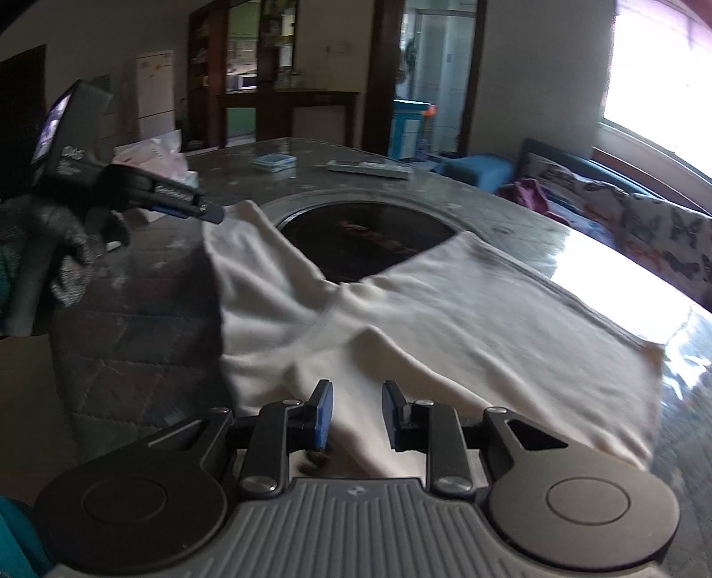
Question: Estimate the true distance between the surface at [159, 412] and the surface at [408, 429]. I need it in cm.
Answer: Approximately 16.5 centimetres.

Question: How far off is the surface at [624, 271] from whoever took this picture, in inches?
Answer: Approximately 15.5 inches.

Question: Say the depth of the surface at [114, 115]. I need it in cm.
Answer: Approximately 282.7 centimetres.

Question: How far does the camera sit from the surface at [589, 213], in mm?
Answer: Approximately 1344 millimetres.

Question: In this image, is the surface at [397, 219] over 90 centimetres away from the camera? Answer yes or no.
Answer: No.

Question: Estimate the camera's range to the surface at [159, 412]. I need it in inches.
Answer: Approximately 6.9 inches.

